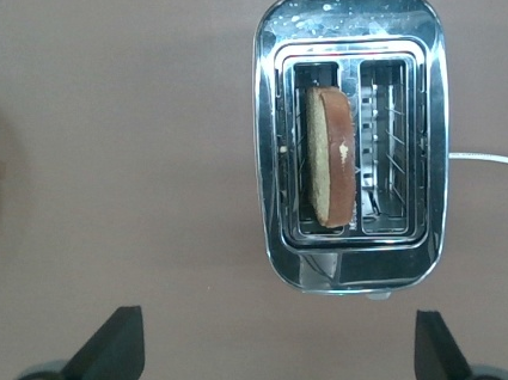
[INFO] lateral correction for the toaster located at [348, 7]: right
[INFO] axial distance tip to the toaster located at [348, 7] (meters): 0.209
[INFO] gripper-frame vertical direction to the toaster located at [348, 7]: up
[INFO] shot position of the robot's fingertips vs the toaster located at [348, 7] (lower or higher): lower
